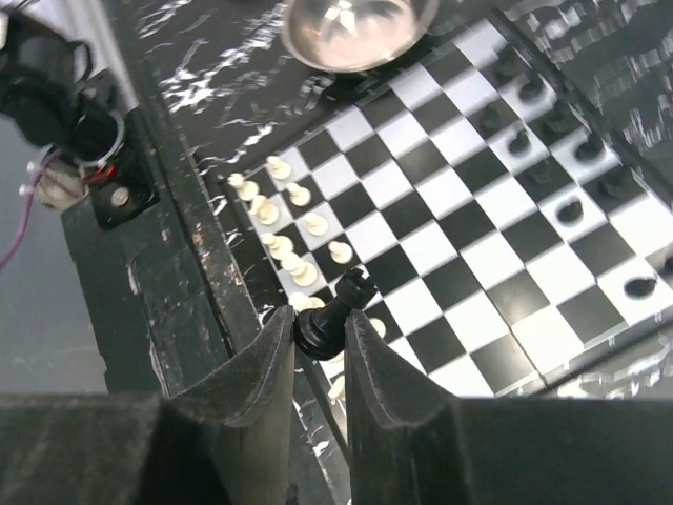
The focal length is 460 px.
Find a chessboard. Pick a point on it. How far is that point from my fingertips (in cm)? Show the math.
Where the fingertips would meet: at (320, 318), depth ~ 14.9 cm
Chessboard: at (456, 188), depth ~ 34.4 cm
Forward = object depth - fingertip depth = 34.4 - 14.9 = 19.5 cm
Right of the fingertips ~ 10.1 cm
Down from the fingertips ~ -7.2 cm
Distance = sqrt(forward**2 + right**2 + down**2) = sqrt(19.5**2 + 10.1**2 + (-7.2)**2) = 23.1 cm
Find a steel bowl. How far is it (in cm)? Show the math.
Pixel: (345, 36)
Edge pixels: (282, 36), (422, 36)
Apparent size = 422 - 282 = 140 px
Physical size ~ 12.4 cm
Depth = focal length * physical size / apparent size = 460 * 12.4 / 140 = 40.7 cm
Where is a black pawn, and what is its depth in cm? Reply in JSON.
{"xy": [571, 210], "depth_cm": 31.3}
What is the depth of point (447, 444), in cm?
3.3
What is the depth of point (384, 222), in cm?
35.4
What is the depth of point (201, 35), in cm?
50.2
